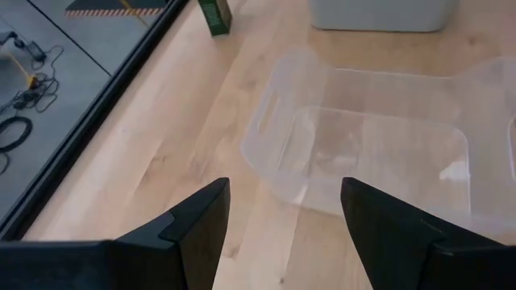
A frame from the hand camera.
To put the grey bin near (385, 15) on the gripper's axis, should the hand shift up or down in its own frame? up
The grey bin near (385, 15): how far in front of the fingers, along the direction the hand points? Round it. 0.28 m
